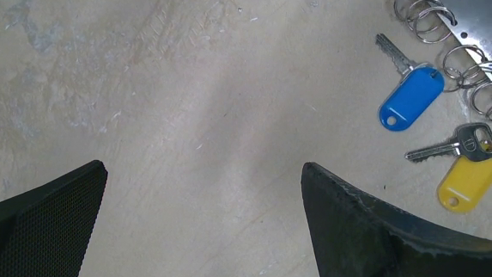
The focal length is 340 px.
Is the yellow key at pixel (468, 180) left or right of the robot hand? The yellow key at pixel (468, 180)? right.
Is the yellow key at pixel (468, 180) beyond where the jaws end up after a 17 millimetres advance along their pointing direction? yes
